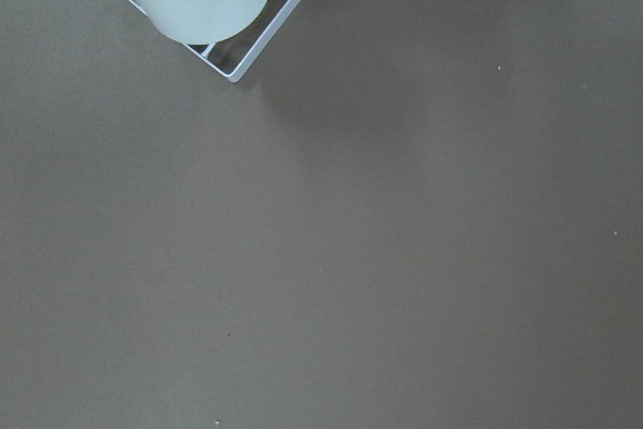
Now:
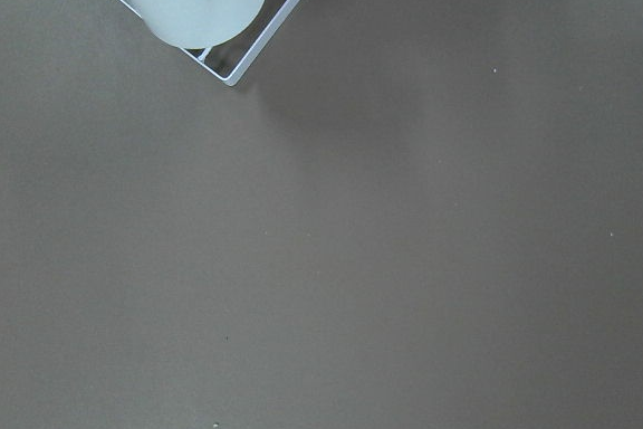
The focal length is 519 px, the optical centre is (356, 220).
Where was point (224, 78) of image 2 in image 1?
[228, 75]
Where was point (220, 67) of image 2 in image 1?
[223, 63]
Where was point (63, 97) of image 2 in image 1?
[65, 93]
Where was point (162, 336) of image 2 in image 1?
[164, 333]
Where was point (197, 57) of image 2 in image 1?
[200, 53]
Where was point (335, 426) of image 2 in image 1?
[337, 423]
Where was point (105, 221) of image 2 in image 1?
[107, 218]
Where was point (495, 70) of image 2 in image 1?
[499, 68]
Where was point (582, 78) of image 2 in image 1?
[586, 76]
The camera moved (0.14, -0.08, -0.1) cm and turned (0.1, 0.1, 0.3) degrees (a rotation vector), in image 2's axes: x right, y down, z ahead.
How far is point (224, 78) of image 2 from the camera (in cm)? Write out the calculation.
Same point in image 1: (228, 75)
Lens distortion: small
With the camera's turn undone = (228, 75) rotated by (-0.1, -0.1, -0.3) degrees = (226, 77)
Parallax in x = 226 - 224 = 2 px, too small to triangulate
Depth by eye ~ 35.7 cm
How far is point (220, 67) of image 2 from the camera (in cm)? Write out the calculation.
Same point in image 1: (223, 63)
Lens distortion: small
With the camera's turn undone = (223, 63) rotated by (-0.1, -0.1, -0.3) degrees = (221, 65)
Parallax in y = 65 - 67 = -2 px, too small to triangulate
Depth by eye ~ 36.4 cm
